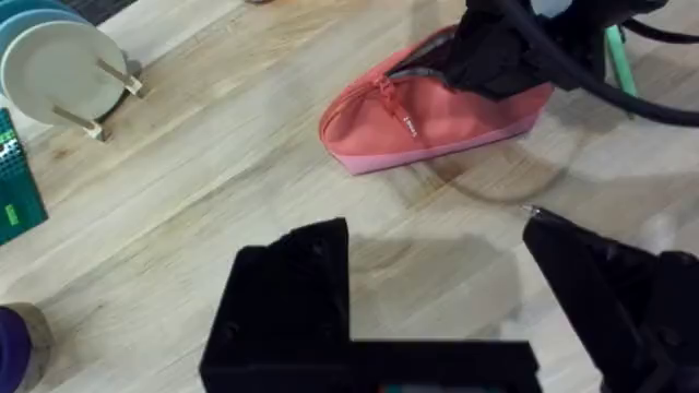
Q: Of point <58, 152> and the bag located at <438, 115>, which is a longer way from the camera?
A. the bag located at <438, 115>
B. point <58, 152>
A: B
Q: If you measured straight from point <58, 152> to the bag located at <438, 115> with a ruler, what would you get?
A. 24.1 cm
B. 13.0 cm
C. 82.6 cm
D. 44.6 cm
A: D
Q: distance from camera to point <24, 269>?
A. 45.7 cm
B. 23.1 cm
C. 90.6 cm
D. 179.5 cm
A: A
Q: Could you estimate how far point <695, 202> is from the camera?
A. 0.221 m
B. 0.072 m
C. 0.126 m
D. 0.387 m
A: D
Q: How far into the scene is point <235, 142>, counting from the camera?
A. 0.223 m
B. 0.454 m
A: B
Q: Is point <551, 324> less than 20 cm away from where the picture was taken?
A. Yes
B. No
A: B
